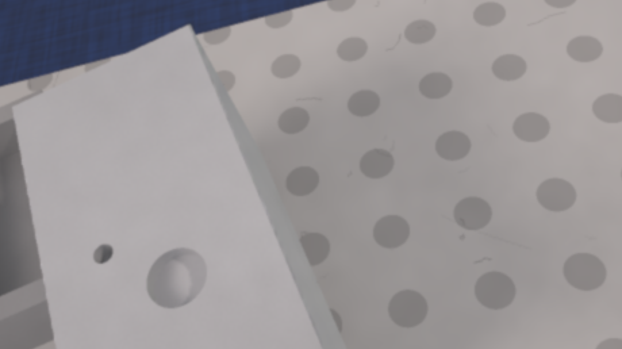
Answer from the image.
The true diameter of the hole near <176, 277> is 14 mm.
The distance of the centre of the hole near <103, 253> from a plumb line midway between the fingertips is 85 mm.
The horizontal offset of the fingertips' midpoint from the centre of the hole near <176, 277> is 65 mm.
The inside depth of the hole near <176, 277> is 4 mm.
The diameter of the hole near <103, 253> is 5 mm.
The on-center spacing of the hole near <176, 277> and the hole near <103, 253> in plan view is 21 mm.
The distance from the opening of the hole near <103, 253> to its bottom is 5 mm.
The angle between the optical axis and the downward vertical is 33°.
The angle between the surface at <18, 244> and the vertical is 90°.
